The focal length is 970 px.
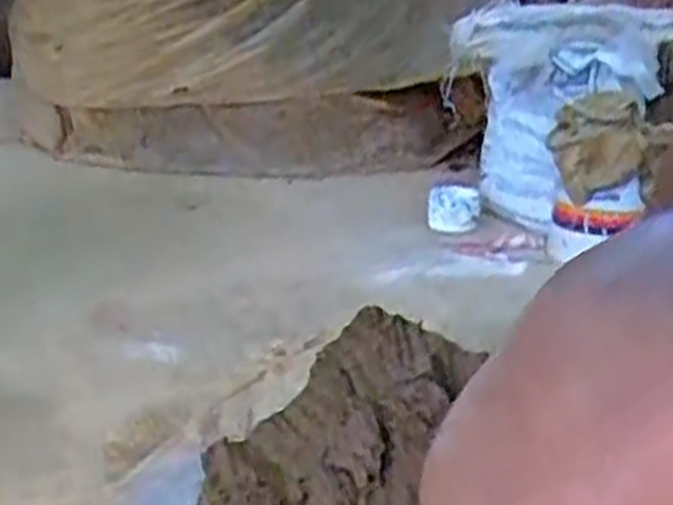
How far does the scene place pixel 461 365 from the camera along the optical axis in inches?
36.81

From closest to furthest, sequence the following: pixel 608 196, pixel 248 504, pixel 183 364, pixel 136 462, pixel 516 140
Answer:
pixel 248 504, pixel 136 462, pixel 183 364, pixel 608 196, pixel 516 140

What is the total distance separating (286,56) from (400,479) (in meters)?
1.475

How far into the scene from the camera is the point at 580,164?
60.80 inches

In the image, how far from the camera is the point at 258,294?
1.542 metres

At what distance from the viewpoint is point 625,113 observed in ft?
5.259

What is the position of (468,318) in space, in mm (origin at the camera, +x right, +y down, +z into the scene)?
(211, 104, 1539)

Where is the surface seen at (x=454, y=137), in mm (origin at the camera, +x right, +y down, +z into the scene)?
(285, -277, 2325)

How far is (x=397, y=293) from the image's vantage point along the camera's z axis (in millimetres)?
1583

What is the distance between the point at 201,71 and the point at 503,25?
0.673 m

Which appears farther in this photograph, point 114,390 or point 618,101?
point 618,101

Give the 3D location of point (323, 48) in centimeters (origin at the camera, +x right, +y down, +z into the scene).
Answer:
(-3.0, -45.7, 215.2)

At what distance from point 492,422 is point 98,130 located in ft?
7.333

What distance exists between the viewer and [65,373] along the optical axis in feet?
3.960

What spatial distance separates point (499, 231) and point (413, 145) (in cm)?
64.9

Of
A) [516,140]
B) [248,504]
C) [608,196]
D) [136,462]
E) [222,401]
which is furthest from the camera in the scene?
[516,140]

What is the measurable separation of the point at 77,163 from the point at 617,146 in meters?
1.441

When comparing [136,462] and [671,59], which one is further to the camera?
[671,59]

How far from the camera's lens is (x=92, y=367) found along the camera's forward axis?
1.217m

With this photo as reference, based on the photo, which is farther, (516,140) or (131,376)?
(516,140)

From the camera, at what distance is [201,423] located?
1.094 m

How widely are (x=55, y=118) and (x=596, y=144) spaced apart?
126.8 cm

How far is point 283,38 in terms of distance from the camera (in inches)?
83.71
